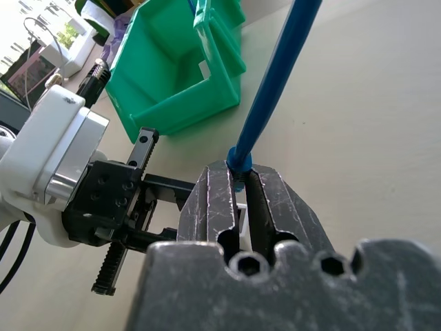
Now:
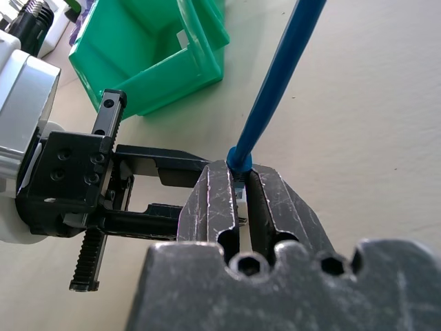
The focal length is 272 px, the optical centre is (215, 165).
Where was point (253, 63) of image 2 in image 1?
hidden
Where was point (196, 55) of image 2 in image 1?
[215, 83]
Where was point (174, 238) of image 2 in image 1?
hidden
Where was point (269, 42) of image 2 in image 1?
hidden
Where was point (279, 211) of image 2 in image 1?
on the gripper
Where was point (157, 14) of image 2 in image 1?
[179, 42]
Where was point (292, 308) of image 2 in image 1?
on the gripper
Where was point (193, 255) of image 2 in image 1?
on the gripper
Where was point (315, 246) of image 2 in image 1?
on the gripper
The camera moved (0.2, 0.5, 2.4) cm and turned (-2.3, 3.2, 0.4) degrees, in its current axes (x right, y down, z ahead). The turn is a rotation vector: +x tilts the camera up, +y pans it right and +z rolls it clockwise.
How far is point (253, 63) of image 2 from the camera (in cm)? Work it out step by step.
Match in image 1: hidden, so can't triangulate
Depth: about 21.8 cm
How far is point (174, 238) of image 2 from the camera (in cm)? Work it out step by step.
Match in image 1: hidden, so can't triangulate
Depth: about 12.6 cm
